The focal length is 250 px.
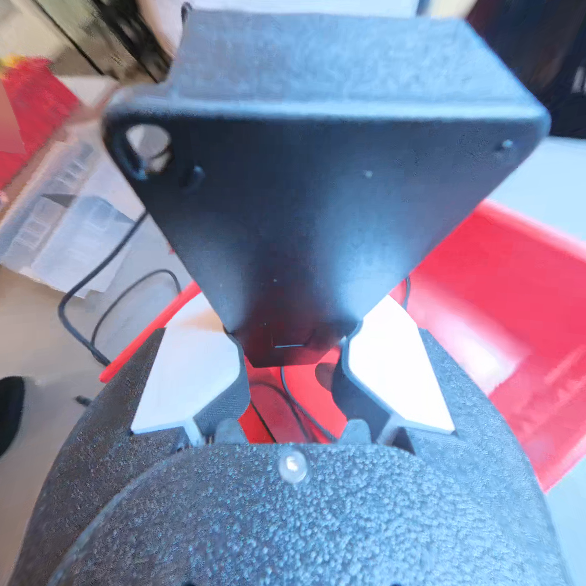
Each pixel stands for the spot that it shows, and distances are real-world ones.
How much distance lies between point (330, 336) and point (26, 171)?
97.7 centimetres

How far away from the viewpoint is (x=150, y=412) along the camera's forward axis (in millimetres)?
63

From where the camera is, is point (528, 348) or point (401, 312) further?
point (528, 348)

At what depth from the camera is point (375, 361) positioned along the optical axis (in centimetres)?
7.7

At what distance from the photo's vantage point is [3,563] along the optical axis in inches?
11.93

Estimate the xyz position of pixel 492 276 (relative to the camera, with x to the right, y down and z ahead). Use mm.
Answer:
(136, -11, 168)

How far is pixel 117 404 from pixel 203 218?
0.058 m

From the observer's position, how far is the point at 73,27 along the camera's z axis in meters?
3.465

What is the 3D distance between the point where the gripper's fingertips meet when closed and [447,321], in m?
0.155

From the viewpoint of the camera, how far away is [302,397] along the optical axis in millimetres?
234

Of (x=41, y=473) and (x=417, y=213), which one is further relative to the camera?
(x=41, y=473)

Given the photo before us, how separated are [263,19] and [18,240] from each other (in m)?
0.642

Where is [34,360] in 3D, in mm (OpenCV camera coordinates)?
(-445, 116, 424)

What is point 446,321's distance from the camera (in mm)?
214

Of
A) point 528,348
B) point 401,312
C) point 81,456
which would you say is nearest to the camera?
point 81,456

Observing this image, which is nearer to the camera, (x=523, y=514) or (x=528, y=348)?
(x=523, y=514)

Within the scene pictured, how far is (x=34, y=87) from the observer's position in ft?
2.055

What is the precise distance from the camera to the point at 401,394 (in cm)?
6.7

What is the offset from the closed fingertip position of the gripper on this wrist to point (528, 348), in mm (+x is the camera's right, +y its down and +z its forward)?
(179, 50, 42)

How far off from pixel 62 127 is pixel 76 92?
18.0cm

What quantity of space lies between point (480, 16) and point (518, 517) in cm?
158.9

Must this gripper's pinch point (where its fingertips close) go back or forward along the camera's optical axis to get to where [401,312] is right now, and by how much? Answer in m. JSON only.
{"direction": "back", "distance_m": 0.046}

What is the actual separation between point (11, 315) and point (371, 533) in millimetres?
758

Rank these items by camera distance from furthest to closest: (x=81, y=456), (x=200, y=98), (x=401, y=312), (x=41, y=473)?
(x=41, y=473) > (x=401, y=312) > (x=81, y=456) > (x=200, y=98)

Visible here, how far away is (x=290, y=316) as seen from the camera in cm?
7.8

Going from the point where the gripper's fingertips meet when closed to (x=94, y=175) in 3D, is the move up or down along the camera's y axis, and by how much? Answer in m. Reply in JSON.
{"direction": "up", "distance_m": 0.166}

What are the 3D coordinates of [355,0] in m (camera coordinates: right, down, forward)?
(0.036, -0.166, 0.139)
